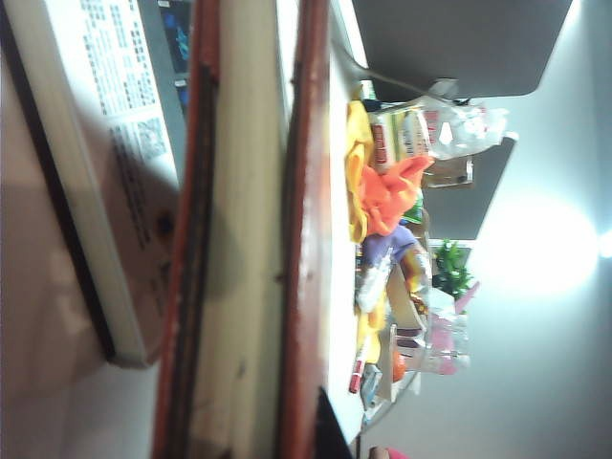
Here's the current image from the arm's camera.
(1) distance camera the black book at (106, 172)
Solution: approx. 17 centimeters
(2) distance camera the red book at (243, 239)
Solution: approx. 8 centimeters
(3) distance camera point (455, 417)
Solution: approx. 370 centimeters
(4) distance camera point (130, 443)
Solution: approx. 22 centimeters
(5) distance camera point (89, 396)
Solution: approx. 19 centimeters
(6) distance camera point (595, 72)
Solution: approx. 398 centimeters
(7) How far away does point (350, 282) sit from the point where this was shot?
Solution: approx. 79 centimeters
